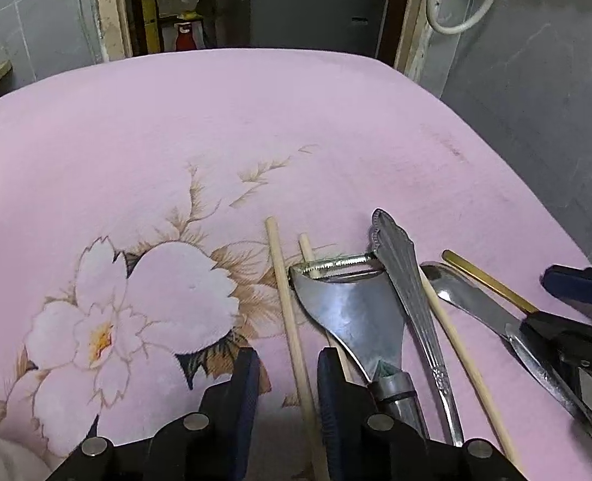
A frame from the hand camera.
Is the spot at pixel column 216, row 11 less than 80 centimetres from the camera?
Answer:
nope
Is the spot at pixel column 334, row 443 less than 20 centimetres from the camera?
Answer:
yep
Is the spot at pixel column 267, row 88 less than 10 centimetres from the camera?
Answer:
nope
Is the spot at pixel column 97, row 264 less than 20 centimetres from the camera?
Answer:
yep
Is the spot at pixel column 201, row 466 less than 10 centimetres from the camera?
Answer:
yep
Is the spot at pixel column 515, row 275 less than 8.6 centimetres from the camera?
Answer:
nope
